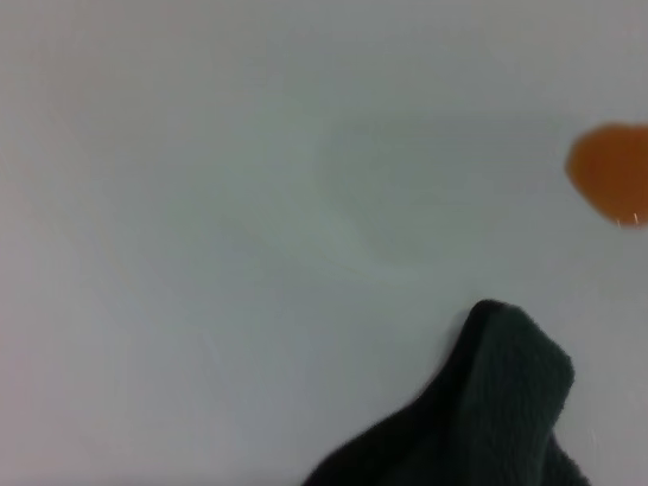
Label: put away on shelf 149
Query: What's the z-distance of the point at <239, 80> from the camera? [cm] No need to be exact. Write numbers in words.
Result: twenty-eight centimetres
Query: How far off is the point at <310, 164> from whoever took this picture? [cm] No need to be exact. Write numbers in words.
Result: twenty-six centimetres
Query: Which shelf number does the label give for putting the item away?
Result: shelf 149
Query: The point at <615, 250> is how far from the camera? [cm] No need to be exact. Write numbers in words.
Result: twenty-five centimetres
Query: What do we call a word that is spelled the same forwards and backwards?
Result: A word spelled the same forwards and backwards is called a palindrome.
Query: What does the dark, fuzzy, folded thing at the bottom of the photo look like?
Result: a piece of cloth
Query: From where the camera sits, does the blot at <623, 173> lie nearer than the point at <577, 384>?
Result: no
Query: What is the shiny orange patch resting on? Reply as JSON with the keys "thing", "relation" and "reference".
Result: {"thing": "orange patch", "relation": "on", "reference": "pale, smooth surface"}
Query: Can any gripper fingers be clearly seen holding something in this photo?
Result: no, none clearly visible
